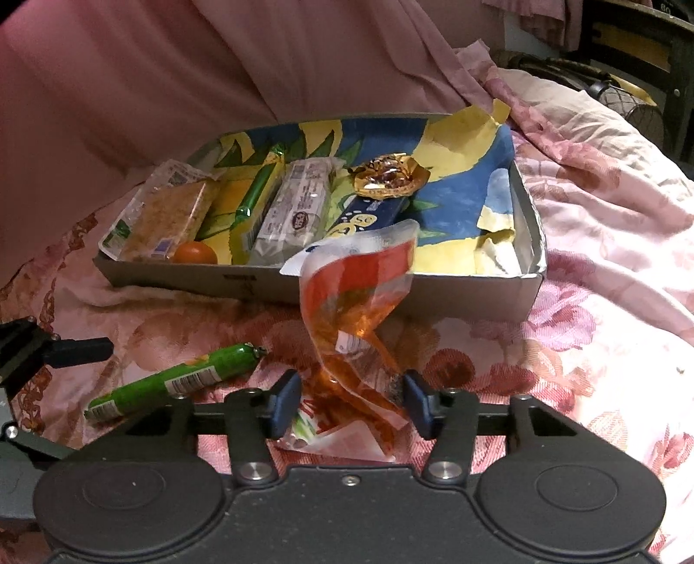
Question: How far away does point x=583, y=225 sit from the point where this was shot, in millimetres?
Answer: About 218 millimetres.

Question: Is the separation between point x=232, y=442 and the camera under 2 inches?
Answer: Nope.

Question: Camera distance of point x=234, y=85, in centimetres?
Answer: About 40.9 centimetres.

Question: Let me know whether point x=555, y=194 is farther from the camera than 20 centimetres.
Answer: Yep.

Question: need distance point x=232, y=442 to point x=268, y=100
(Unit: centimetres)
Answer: About 53.1 centimetres.

